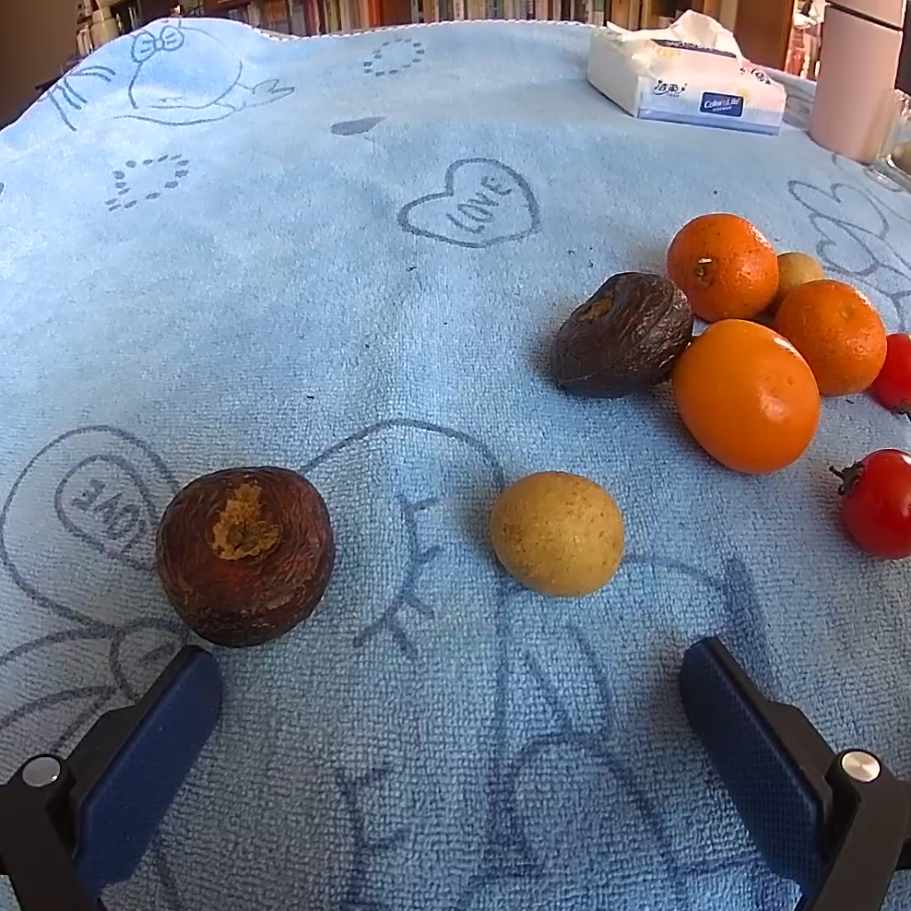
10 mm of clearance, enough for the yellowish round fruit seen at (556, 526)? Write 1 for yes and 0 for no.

0

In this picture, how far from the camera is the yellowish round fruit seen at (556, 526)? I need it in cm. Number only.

10.8

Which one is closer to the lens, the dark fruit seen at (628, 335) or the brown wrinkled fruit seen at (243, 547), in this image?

brown wrinkled fruit

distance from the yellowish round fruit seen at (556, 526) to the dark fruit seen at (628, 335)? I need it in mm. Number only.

58

